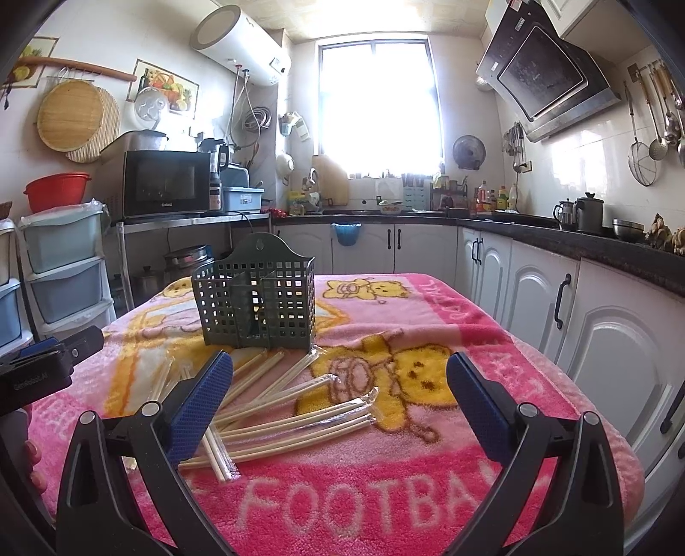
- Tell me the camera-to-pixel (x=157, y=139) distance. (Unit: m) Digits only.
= 0.75
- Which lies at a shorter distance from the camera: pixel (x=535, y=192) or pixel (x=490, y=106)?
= pixel (x=535, y=192)
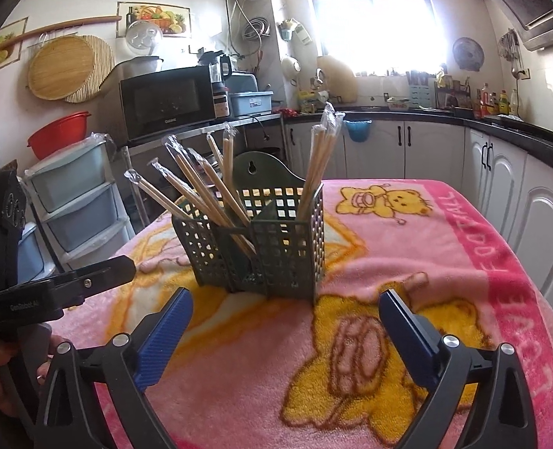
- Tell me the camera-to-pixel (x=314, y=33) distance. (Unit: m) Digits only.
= 1.58
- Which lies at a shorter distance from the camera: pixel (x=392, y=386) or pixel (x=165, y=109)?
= pixel (x=392, y=386)
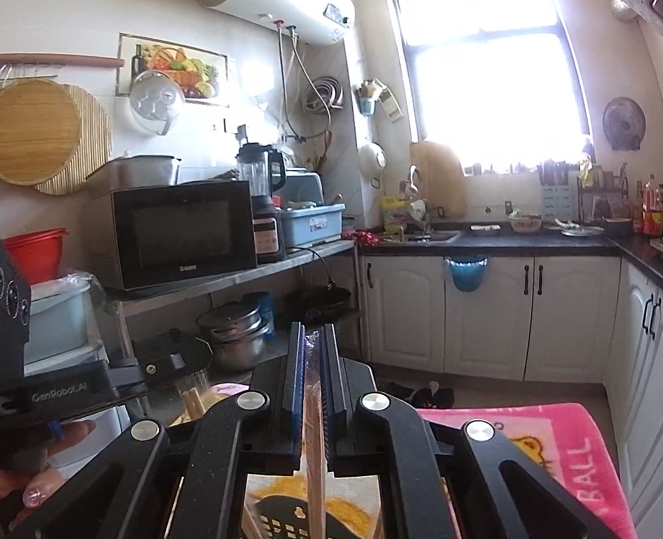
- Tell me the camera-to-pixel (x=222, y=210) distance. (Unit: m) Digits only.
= 0.88
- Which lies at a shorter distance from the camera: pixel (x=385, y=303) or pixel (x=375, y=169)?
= pixel (x=385, y=303)
